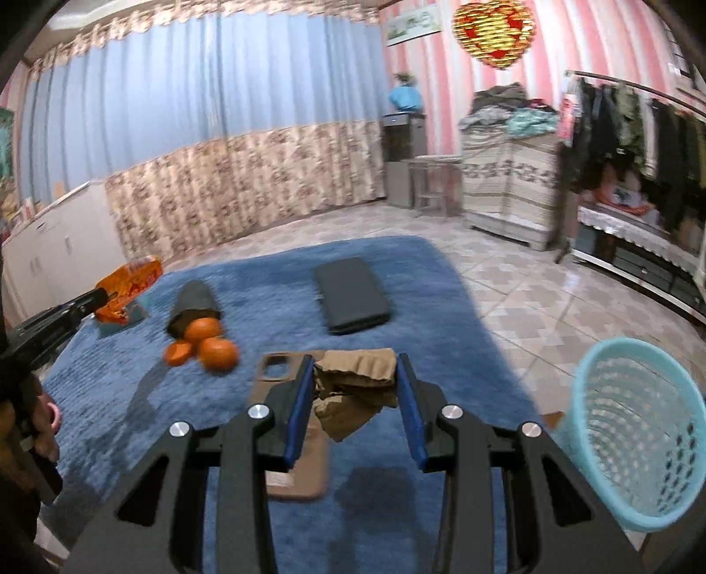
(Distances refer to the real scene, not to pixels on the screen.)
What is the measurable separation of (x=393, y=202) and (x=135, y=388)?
2.977 m

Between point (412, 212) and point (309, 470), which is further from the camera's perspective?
point (412, 212)

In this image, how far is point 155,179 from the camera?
169.6cm

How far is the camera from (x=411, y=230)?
2122 mm

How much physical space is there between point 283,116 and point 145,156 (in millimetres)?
1318

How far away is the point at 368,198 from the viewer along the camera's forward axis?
2.996 metres

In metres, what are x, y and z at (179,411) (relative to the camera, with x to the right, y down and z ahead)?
(-0.178, 0.123, 0.214)

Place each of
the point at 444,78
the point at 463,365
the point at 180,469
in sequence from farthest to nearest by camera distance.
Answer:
the point at 444,78 → the point at 463,365 → the point at 180,469

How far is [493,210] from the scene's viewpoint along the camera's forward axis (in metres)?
1.807

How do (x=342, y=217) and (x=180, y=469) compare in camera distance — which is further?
(x=342, y=217)

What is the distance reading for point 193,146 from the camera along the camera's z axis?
5.827ft

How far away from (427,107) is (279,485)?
10.225 ft

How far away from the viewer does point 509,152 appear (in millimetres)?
1492

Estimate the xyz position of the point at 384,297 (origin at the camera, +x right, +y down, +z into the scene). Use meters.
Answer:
(0.038, 0.010, 0.335)

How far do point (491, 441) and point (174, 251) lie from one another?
2617 mm

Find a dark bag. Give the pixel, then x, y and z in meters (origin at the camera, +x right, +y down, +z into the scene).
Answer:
(193, 303), at (-0.207, 0.017, 0.306)

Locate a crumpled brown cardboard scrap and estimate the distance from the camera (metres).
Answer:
[355,380], 0.113 metres

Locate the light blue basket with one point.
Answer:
(635, 432)

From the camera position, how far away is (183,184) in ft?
6.125

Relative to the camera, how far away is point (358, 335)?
300 millimetres
